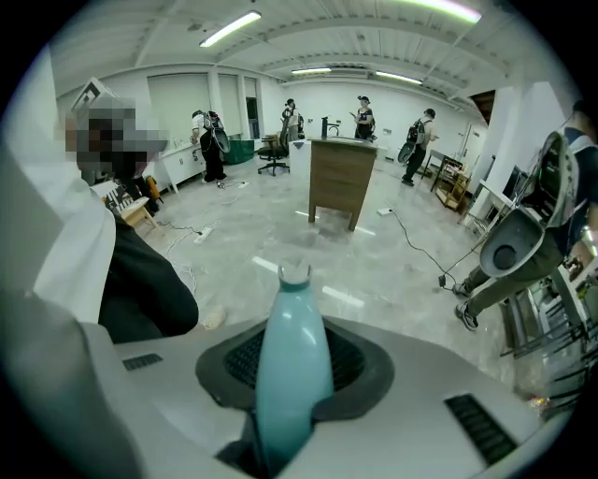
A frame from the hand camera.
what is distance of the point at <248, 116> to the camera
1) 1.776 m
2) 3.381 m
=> 2
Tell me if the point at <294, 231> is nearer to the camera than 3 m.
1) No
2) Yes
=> 2
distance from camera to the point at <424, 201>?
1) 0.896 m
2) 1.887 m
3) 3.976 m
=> 2
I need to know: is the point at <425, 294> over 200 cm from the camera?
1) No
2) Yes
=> 1
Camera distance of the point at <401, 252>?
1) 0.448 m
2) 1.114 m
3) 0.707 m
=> 2
